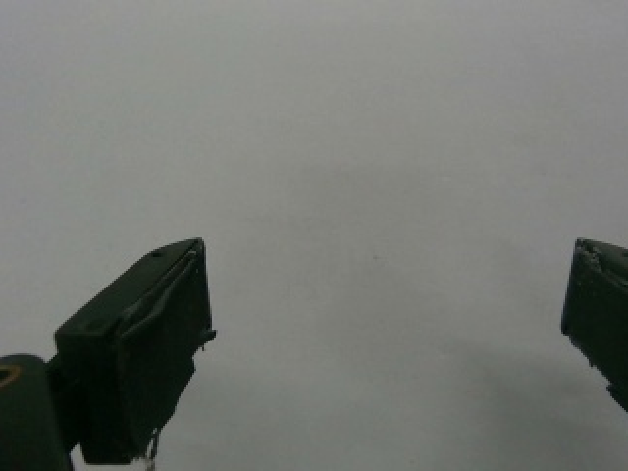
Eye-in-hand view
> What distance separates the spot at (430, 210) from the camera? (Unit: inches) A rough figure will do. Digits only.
6
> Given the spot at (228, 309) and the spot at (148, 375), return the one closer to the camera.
spot at (148, 375)
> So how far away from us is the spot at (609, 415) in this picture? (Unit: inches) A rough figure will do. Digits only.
4
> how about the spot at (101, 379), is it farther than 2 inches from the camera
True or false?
True
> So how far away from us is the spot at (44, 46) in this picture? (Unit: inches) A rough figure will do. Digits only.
11
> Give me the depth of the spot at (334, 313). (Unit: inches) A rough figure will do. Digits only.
5
